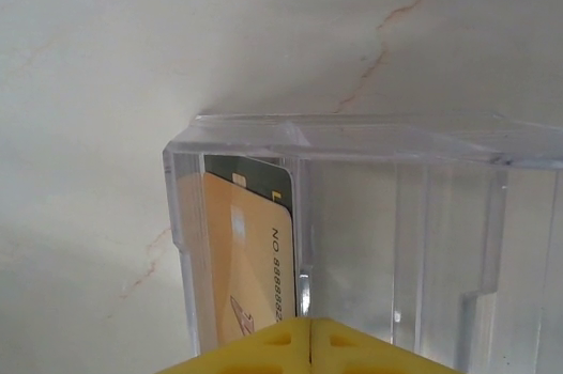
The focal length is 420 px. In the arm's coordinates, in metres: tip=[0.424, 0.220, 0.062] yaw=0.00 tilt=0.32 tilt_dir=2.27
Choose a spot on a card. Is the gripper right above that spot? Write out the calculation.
Card: pixel (249, 224)
Going straight down, the gripper lands at: (340, 261)
Gap right in the image ≈ -0.019 m
Gap up in the image ≈ 0.021 m
Image right, in the arm's axes = (cos(yaw), sin(yaw)) = (cos(0.00), sin(0.00)) = (1.000, 0.000)
Image up, in the arm's axes = (-sin(yaw), cos(yaw)) = (0.000, 1.000)
Move = gap right × image right + gap up × image up = -0.019 × (1.000, 0.000) + 0.021 × (0.000, 1.000) = (-0.019, 0.021) m
Target = tip + move = (0.424, 0.220) + (-0.019, 0.021) = (0.405, 0.241) m
Distance to move = √((-0.019)² + 0.021²) = 0.028 m
Lined up (within 0.02 m)? 0.028 ≥ 0.02, so no
